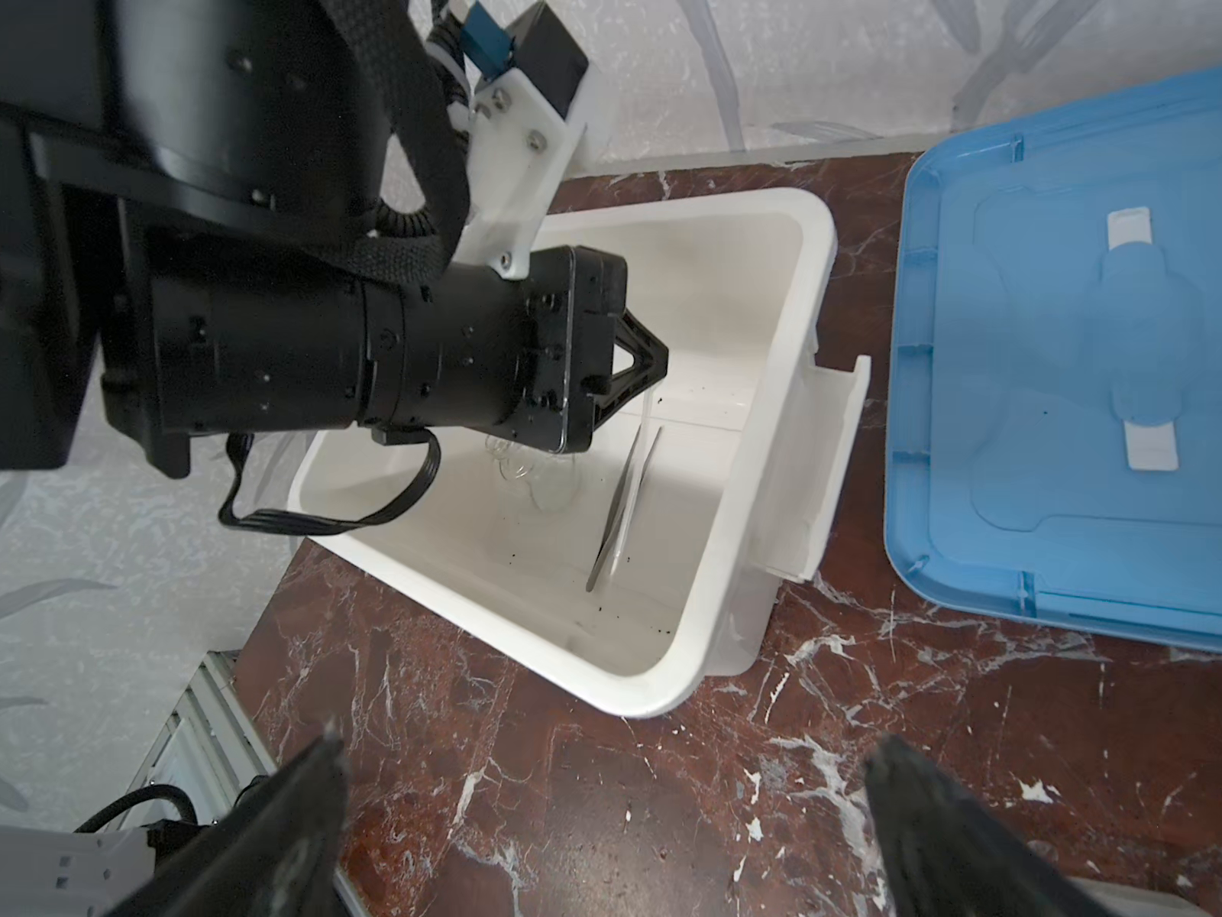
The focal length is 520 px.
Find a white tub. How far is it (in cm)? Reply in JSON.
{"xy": [728, 256], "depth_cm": 28.3}
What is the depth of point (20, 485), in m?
0.50
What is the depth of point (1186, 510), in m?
0.26
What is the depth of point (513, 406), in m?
0.20
